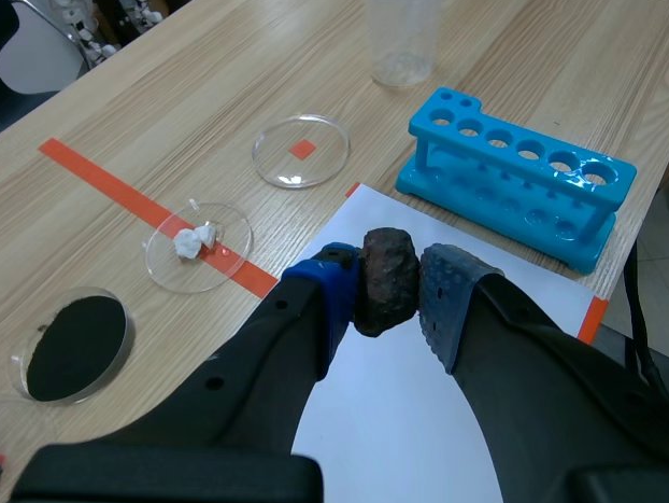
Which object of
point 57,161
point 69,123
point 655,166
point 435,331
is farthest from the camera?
point 69,123

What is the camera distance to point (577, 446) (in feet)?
0.247

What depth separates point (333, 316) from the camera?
0.124m

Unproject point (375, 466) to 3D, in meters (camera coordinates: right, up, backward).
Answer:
(0.025, -0.131, -0.252)

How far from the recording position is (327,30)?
0.513 metres

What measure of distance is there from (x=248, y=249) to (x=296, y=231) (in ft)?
0.137

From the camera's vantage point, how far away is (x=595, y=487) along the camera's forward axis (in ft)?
0.173

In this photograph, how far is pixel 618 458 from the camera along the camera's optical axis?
0.217 ft

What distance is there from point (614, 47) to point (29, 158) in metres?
0.624

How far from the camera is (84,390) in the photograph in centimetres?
29.4

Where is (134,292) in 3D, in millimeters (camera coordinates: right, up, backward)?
(-159, -33, -338)

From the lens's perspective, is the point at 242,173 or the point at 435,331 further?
the point at 242,173

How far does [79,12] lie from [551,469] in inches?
88.57

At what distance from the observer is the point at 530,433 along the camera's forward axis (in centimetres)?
8.9

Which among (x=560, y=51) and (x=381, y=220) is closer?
(x=381, y=220)

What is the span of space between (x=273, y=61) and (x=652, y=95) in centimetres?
39.1

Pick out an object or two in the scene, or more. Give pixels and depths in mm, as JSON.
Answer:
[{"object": "mineral", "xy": [386, 271], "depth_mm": 142}]

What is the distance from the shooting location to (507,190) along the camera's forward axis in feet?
1.103
